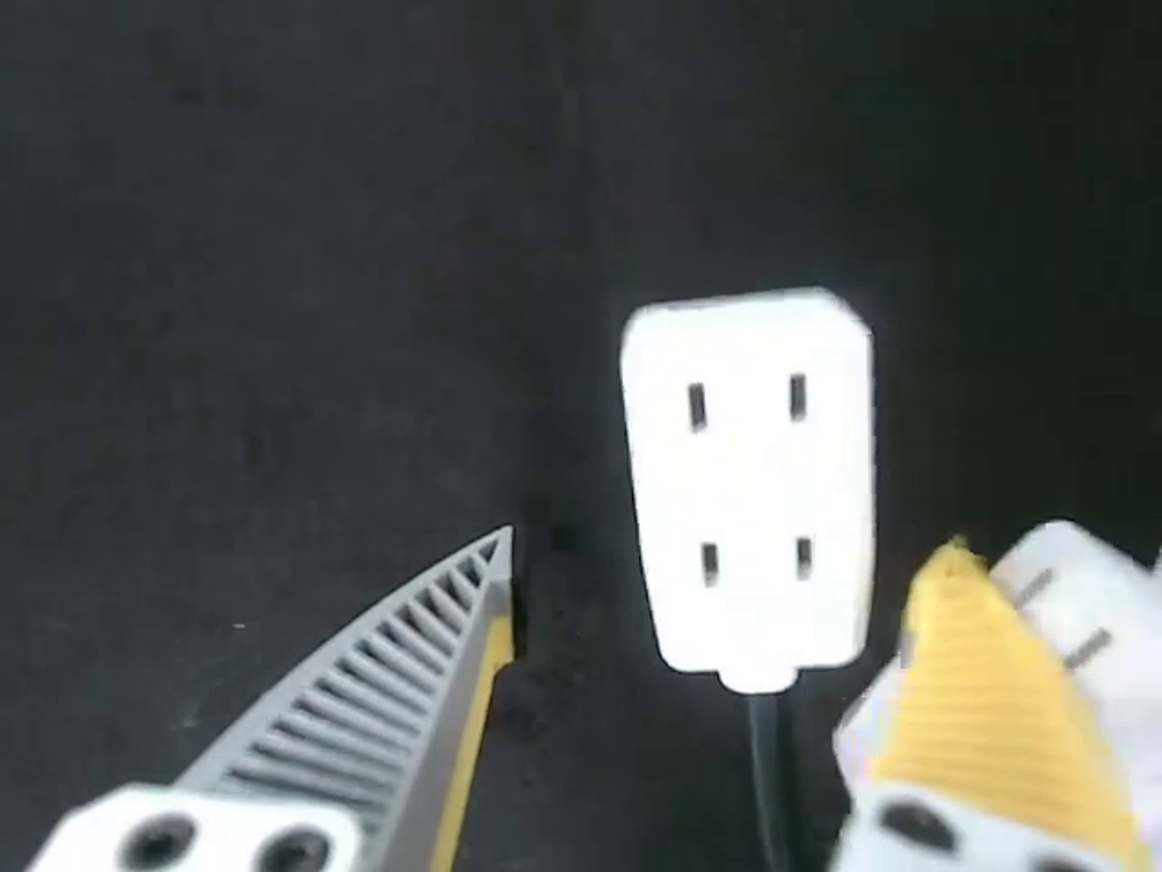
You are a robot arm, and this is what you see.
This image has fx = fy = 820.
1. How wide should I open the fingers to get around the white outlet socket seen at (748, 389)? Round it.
approx. 3 centimetres
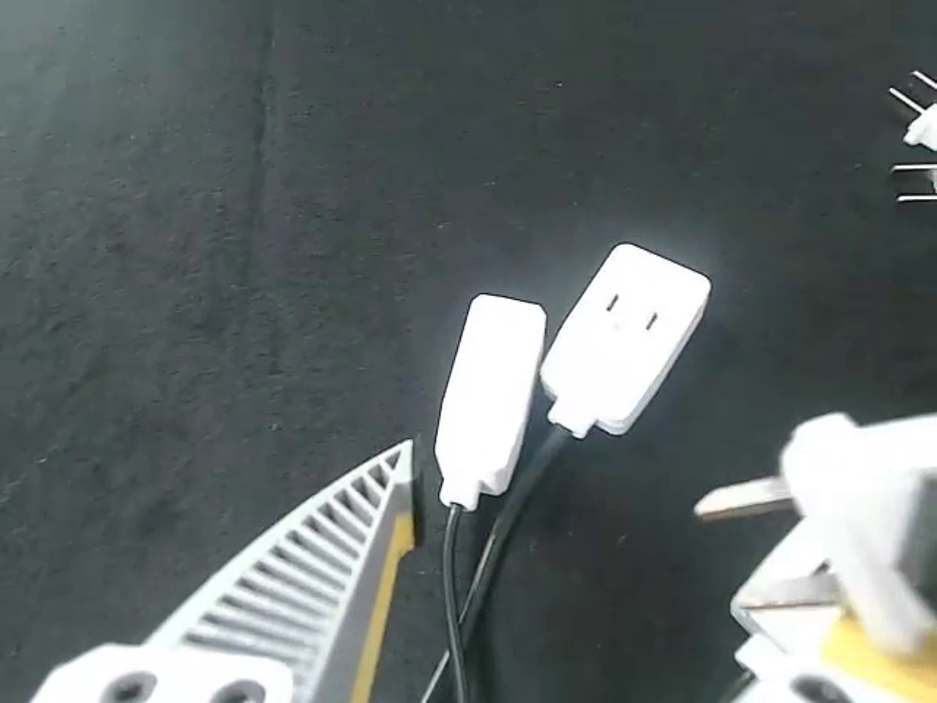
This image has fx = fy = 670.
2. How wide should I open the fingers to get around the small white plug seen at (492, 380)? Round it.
approx. 2 centimetres
